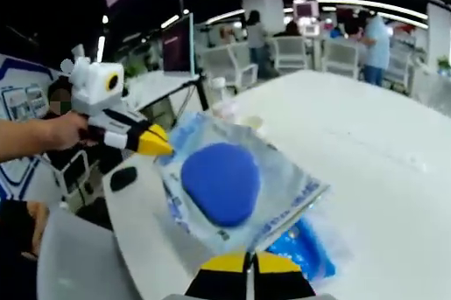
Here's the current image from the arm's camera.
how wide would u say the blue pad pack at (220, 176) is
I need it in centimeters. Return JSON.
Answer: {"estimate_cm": 7.6}
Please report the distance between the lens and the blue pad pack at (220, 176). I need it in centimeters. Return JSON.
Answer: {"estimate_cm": 19.1}
